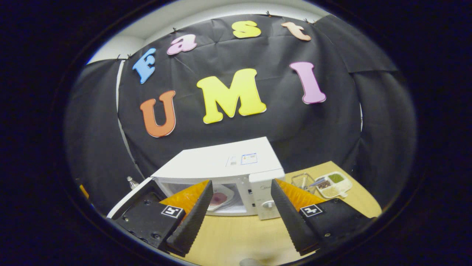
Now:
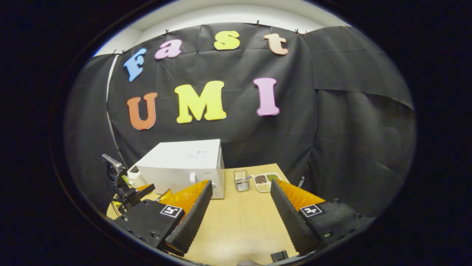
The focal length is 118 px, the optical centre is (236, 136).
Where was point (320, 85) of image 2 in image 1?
[353, 68]
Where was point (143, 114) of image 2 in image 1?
[160, 118]
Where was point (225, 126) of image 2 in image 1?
[267, 122]
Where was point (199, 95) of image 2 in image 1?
[228, 87]
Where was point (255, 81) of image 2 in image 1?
[291, 65]
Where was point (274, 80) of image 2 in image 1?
[311, 64]
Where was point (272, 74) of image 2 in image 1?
[305, 58]
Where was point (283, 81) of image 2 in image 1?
[318, 65]
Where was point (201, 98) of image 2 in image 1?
[232, 90]
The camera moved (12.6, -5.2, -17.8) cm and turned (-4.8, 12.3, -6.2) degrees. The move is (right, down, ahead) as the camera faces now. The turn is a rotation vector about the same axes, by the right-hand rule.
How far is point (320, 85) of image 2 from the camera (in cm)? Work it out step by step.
Match in image 1: (353, 68)
Lens distortion: too large to triangulate
Estimated depth ≈ 63.5 cm
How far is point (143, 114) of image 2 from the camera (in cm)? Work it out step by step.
Match in image 1: (160, 118)
Lens distortion: too large to triangulate
Estimated depth ≈ 65.1 cm
